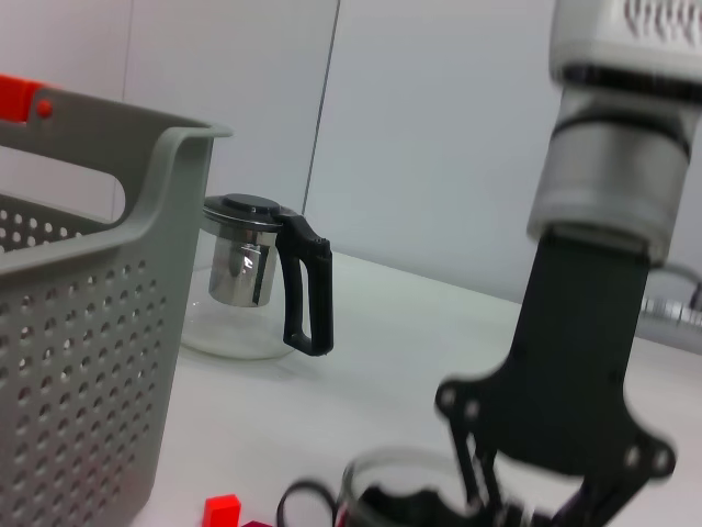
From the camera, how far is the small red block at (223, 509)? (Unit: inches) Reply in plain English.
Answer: Seen from the camera, the small red block at (223, 509) lies at a depth of 13.2 inches.
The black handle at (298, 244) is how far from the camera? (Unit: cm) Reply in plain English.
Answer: The camera sees the black handle at (298, 244) at a depth of 51.0 centimeters.
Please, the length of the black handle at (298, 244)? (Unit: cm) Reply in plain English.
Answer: Taking its longest dimension, the black handle at (298, 244) measures about 10.7 centimeters.
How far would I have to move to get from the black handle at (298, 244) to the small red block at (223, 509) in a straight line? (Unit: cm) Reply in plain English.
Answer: The distance of the black handle at (298, 244) from the small red block at (223, 509) is about 22.5 centimeters.
